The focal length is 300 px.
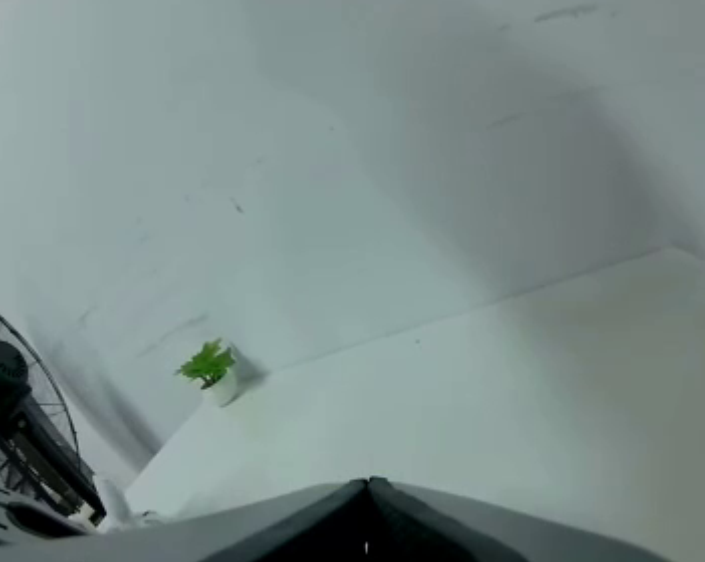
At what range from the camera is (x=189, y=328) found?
50.9 centimetres

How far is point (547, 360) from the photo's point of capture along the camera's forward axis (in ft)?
0.72

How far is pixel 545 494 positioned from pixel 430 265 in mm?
281

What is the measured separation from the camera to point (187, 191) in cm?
42.4

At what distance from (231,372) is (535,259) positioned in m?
0.46

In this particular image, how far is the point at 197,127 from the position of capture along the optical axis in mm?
388

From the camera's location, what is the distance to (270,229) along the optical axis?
410mm

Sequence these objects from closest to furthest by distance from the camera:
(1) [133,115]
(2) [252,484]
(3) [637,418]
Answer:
(3) [637,418] < (2) [252,484] < (1) [133,115]

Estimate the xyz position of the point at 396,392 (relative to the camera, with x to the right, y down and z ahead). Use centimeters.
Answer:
(4.3, 11.0, 28.4)

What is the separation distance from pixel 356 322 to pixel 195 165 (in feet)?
1.05

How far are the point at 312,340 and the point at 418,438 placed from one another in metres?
0.26

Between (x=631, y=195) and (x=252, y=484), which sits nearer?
(x=252, y=484)

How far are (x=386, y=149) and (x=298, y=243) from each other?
6.43 inches

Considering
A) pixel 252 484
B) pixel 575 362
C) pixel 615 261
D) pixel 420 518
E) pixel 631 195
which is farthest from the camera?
pixel 615 261

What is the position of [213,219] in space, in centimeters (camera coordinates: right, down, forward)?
(-20.0, -9.2, 42.7)

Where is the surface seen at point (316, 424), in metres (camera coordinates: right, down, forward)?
(-0.039, 0.149, 0.294)

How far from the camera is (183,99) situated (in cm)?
37.9

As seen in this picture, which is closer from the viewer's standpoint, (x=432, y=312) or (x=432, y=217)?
(x=432, y=217)

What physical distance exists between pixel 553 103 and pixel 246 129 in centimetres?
36.3

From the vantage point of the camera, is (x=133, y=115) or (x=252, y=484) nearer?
(x=252, y=484)

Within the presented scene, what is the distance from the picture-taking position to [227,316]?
0.48 metres

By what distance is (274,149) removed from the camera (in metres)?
0.37

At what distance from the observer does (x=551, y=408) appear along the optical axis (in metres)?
0.17
